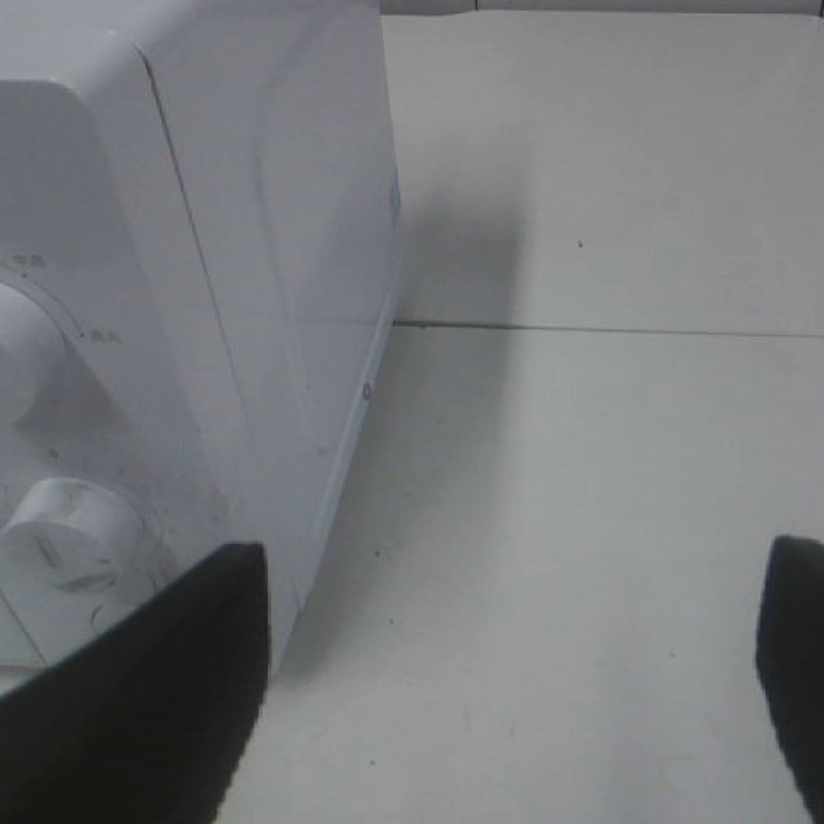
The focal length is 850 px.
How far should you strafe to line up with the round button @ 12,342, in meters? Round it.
left 0.12 m
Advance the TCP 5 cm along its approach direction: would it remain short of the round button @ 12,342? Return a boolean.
true
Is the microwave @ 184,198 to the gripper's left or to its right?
left
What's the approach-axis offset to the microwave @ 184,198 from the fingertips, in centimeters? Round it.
14 cm
